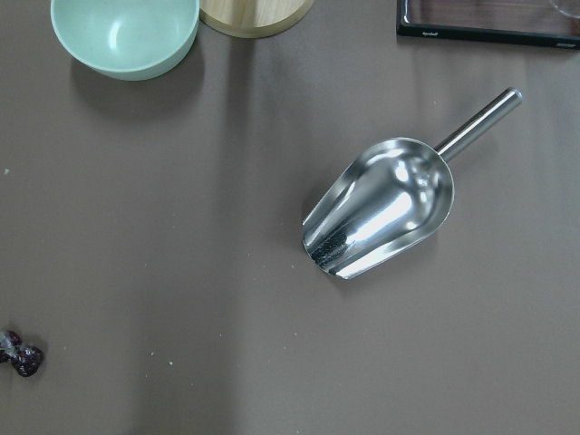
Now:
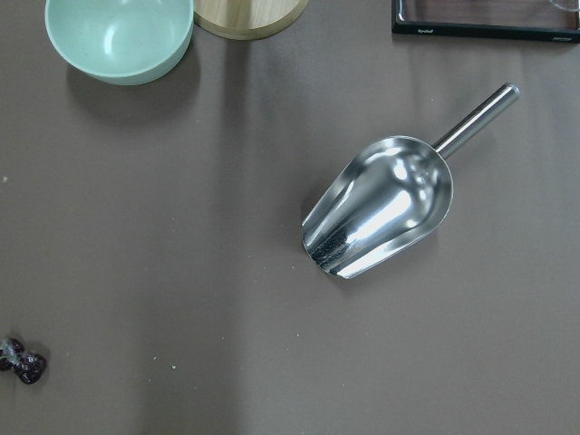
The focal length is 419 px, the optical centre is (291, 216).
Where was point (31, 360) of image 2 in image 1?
[28, 353]
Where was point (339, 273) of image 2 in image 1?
[338, 273]
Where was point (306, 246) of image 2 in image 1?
[306, 246]
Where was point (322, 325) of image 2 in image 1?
[320, 325]
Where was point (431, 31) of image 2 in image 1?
[436, 34]
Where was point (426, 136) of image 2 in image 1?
[428, 138]
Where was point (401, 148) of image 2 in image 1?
[403, 150]
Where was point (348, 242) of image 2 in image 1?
[348, 243]
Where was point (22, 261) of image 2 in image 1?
[21, 254]
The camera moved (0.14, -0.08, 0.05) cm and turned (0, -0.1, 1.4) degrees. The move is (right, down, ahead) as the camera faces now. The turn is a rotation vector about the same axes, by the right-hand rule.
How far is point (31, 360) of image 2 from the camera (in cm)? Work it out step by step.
Same point in image 1: (28, 353)
Lens distortion: small
Corrected for the turn = (28, 353) rotated by (0, 0.1, -1.4) degrees = (32, 359)
Disparity in x = 32 - 31 = 1 px, too small to triangulate
Depth ~ 37.2 cm
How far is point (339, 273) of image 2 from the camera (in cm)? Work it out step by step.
Same point in image 1: (338, 273)
Lens distortion: small
Corrected for the turn = (338, 273) rotated by (0, 0.1, -1.4) degrees = (340, 272)
Disparity in x = 340 - 339 = 1 px, too small to triangulate
Depth ~ 39.2 cm
